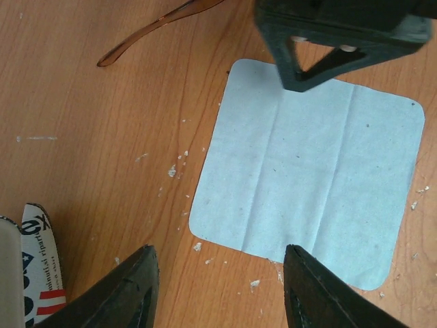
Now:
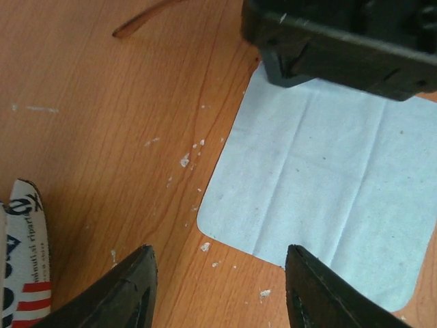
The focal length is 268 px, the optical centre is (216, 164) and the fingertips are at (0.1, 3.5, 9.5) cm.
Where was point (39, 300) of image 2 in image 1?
[55, 305]
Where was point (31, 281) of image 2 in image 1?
[46, 290]
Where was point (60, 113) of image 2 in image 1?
[58, 140]
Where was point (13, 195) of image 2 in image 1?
[24, 217]
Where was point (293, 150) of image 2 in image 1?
[269, 152]
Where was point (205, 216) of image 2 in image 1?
[195, 220]
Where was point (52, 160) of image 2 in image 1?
[55, 182]
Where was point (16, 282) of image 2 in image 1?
[34, 291]
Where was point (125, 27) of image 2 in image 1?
[107, 57]
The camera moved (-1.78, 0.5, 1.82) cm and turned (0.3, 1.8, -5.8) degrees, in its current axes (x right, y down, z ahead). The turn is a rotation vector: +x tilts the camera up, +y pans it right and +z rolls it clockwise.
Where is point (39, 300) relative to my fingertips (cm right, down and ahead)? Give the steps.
In image 1: (55, 305)
Lens distortion: small
Corrected for the turn = (55, 305) rotated by (-0.3, -1.8, 5.8) degrees = (29, 292)
Shift in x = 29 - 39 = -10 px
Pixels from centre = 29 - 216 = -187 px
Depth = (focal length × move right - pixels from centre × move ahead) / shift = (268 × (-1.78) - (-187) × 1.82) / (-10) = (-477.04 - (-340.34)) / (-10) = -136.7 / (-10) = 13.7 cm
Right of the camera = (x - centre x) × depth / focal length = (39 - 216) × 13.7 / 268 = -9.0 cm
Down from the camera = (y - centre y) × depth / focal length = (300 - 164) × 13.7 / 268 = 7.0 cm
From the fingertips = (right, down, depth) - fingertips = (-9.0, 7.0, 13.7) - (0.1, 3.5, 9.5) = (-9.1, 3.5, 4.2) cm
If I closed now, would that point be between the fingertips? no
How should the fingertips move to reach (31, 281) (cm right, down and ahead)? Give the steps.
In image 1: (46, 290)
Lens distortion: small
Corrected for the turn = (46, 290) rotated by (-0.3, -1.8, 5.8) degrees = (21, 276)
Shift in x = 21 - 31 = -10 px
Pixels from centre = 21 - 216 = -195 px
Depth = (focal length × move right - pixels from centre × move ahead) / shift = (268 × (-1.78) - (-195) × 1.82) / (-10) = (-477.04 - (-354.9)) / (-10) = -122.14 / (-10) = 12.2 cm
Right of the camera ≈ -8.6 cm
Down from the camera ≈ 5.4 cm
From the fingertips = (right, down, depth) - fingertips = (-8.6, 5.4, 12.2) - (0.1, 3.5, 9.5) = (-8.7, 1.9, 2.7) cm
If I closed now, would that point be between the fingertips? no
